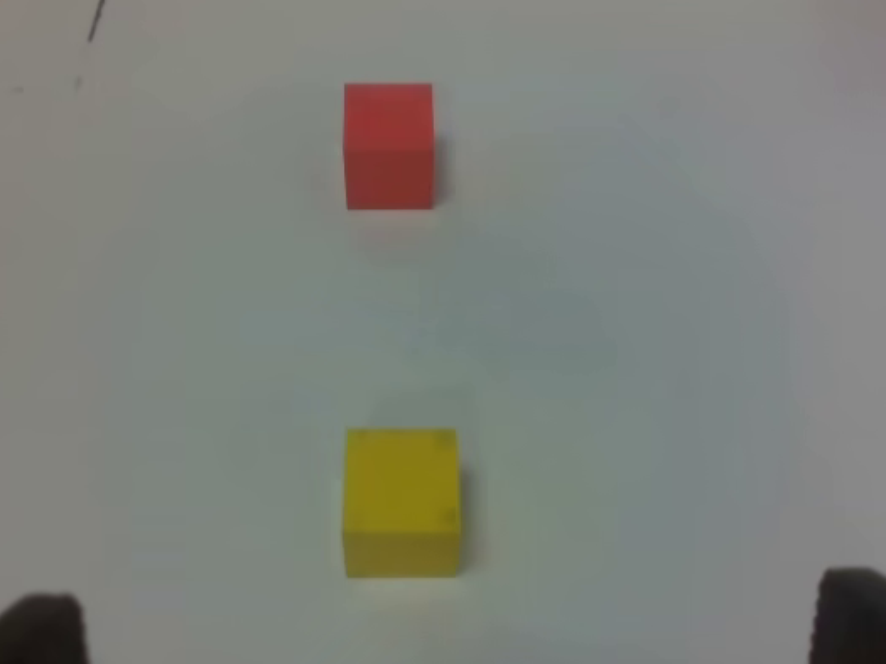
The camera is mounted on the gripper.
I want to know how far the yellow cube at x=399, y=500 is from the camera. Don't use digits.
thirty-five centimetres

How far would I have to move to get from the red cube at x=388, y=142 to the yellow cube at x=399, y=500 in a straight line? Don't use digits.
seventeen centimetres

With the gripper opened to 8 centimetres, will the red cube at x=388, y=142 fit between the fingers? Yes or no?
yes

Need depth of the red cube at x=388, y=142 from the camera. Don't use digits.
forty-four centimetres

